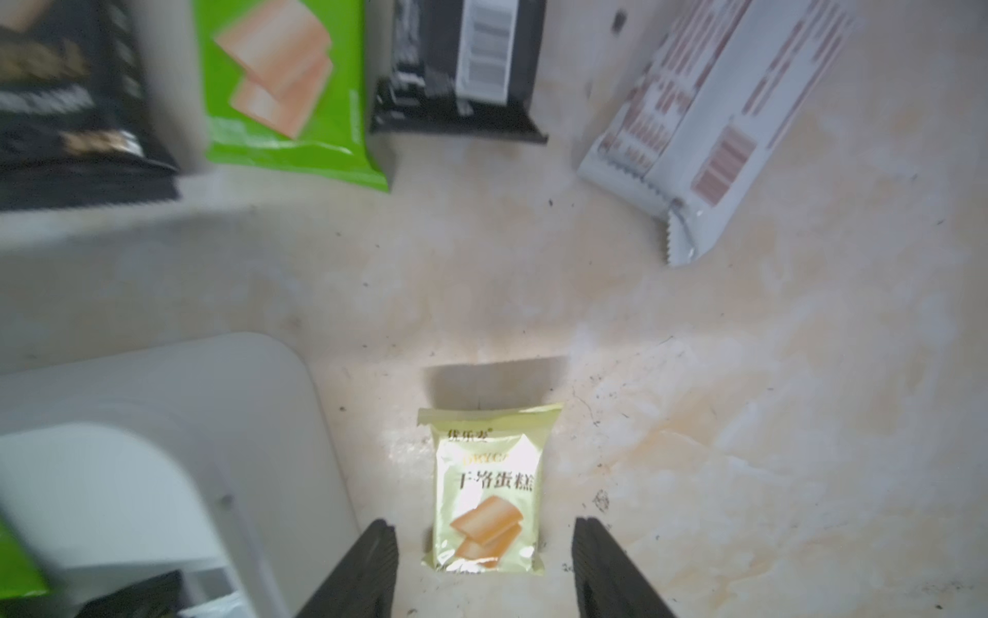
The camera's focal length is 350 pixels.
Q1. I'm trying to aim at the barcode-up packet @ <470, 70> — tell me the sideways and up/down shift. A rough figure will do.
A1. left by 1 cm / up by 10 cm

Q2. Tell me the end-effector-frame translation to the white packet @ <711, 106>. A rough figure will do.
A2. right by 7 cm / up by 10 cm / forward by 6 cm

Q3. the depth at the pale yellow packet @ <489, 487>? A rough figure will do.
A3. 13 cm

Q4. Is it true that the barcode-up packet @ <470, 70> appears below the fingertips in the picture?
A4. no

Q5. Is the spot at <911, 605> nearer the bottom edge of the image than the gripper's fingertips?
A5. yes

